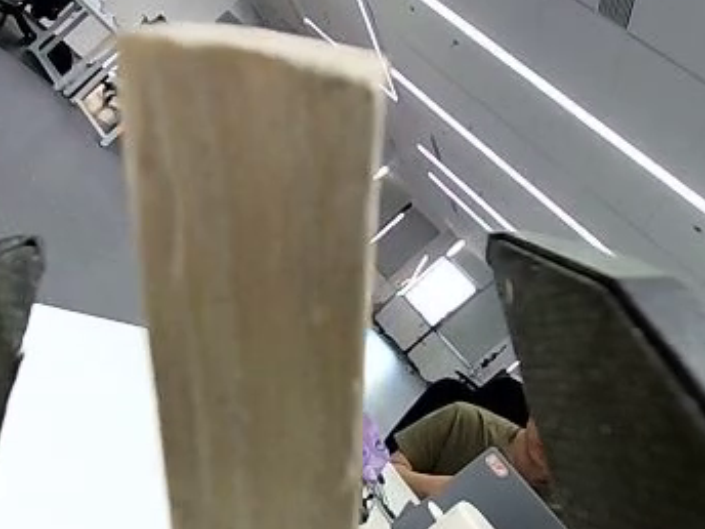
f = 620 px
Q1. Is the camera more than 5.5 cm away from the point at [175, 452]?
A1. Yes

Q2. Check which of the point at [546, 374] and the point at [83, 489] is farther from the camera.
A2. point at [83, 489]

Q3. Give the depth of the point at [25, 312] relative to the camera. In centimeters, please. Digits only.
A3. 9.2

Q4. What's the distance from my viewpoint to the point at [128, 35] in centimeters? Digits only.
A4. 5.8

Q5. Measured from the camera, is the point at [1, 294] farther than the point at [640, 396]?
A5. Yes

